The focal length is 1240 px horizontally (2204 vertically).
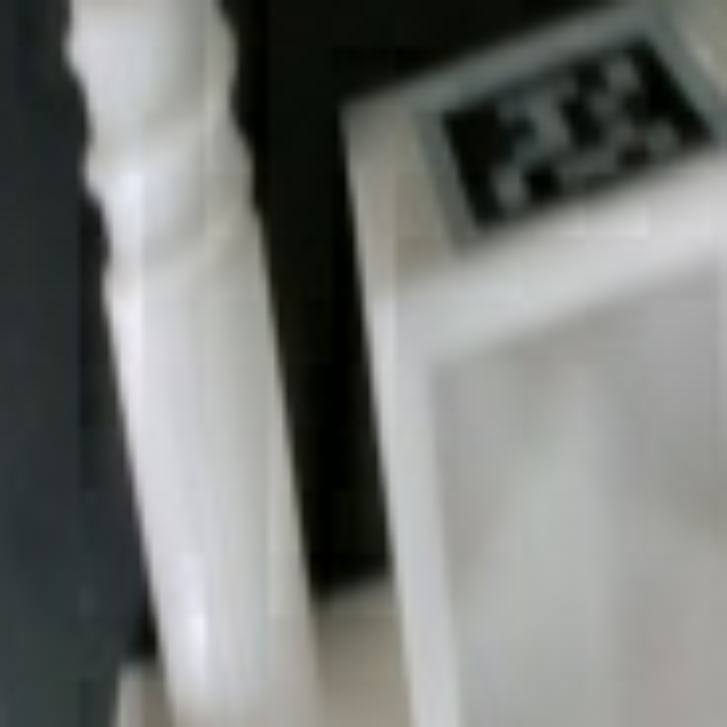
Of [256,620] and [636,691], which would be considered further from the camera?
[636,691]

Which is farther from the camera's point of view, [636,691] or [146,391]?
[636,691]

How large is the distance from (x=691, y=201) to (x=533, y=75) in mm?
24

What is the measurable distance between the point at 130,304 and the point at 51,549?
0.110 feet

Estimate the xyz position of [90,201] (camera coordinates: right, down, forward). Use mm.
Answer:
(-28, -9, 126)

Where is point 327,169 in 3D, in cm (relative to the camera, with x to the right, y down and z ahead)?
(-0.4, -1.1, 12.7)

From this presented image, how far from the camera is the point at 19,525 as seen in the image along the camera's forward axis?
132 millimetres

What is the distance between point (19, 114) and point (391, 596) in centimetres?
4.8

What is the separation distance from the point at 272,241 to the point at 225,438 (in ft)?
0.073

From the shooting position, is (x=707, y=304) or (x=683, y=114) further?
(x=707, y=304)

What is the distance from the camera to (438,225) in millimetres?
106

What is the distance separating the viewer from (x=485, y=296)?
9.9 cm

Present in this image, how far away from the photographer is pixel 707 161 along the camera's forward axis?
10.3 centimetres

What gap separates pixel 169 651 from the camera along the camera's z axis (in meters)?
0.116

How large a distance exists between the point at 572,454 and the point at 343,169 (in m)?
0.030

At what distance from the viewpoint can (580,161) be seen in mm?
108

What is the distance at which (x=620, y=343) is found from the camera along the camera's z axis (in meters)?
0.132

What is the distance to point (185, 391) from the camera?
0.107 metres

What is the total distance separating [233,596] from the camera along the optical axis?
11.3 cm

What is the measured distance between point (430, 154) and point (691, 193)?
2.5 centimetres

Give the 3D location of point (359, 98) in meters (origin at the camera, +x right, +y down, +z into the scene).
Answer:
(0.000, -0.015, 0.126)
